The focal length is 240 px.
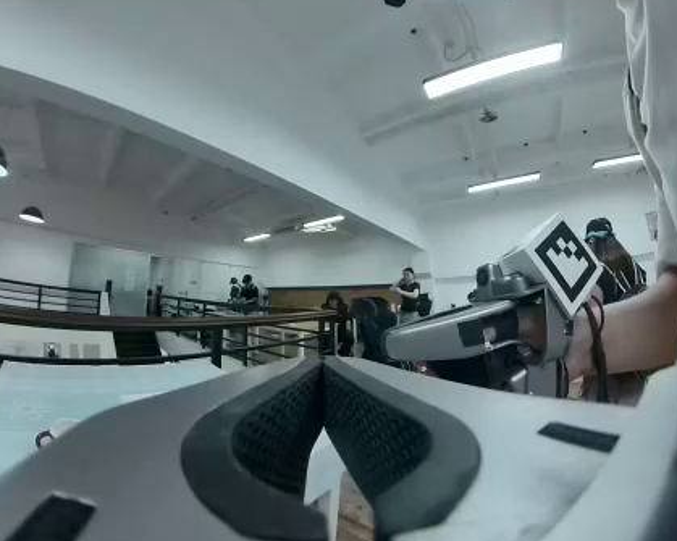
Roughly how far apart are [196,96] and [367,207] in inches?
96.88

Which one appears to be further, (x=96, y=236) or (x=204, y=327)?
(x=96, y=236)

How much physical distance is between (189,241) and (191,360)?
5.437 metres

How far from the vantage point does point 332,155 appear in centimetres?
270.9

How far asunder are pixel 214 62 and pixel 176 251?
209.51 inches

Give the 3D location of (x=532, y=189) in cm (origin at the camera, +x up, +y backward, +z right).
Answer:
(153.5, -414.6, 401.7)

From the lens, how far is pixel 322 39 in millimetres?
1927

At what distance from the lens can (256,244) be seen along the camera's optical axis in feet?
22.161

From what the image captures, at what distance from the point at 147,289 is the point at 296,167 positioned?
5.758m

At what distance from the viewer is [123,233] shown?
4.595 metres

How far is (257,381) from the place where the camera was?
9.0 centimetres

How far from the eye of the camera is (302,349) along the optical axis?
3074 mm

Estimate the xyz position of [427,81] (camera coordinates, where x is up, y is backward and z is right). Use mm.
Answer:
(1556, -1633, 777)

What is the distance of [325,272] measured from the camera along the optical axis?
20.336 feet

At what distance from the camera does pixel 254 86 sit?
70.31 inches

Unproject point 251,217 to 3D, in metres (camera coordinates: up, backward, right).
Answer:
(1.425, -6.255, -2.372)

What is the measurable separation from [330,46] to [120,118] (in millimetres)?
2247

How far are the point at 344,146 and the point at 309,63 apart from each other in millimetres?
1128

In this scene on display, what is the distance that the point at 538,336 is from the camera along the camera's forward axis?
16.4cm

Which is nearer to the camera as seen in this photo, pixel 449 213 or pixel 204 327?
pixel 204 327

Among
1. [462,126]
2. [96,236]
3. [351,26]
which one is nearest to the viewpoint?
[351,26]

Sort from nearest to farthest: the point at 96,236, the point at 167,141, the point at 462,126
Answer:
the point at 167,141 < the point at 462,126 < the point at 96,236

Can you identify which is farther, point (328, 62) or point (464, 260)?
point (464, 260)
